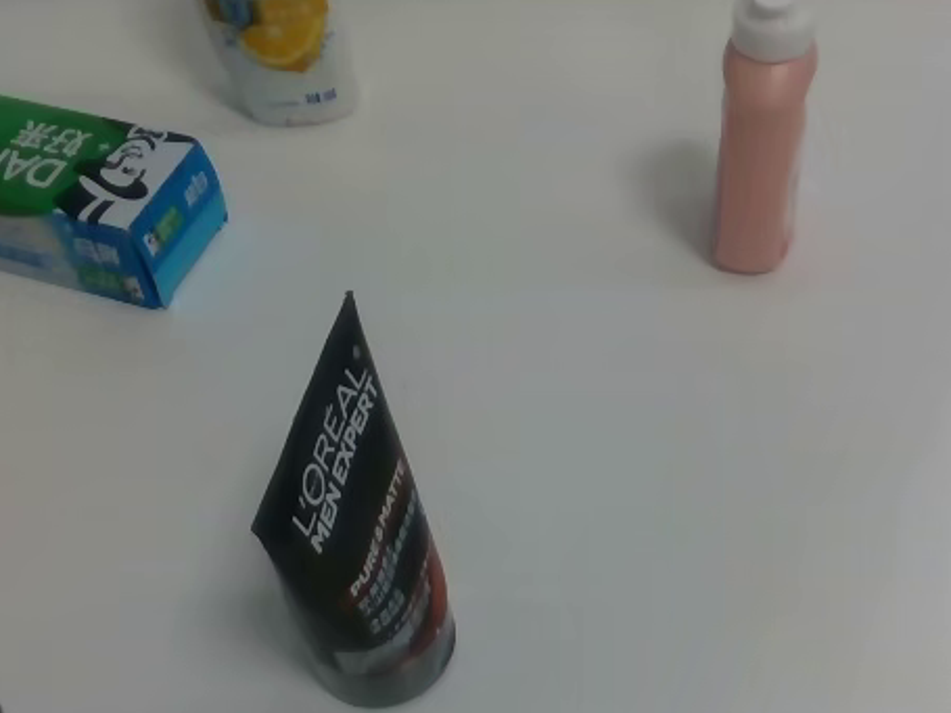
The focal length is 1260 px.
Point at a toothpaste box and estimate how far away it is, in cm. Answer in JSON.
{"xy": [72, 199], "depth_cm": 48.7}
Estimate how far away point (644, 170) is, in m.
0.537
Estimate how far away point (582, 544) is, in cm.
42.3
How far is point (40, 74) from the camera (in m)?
0.609
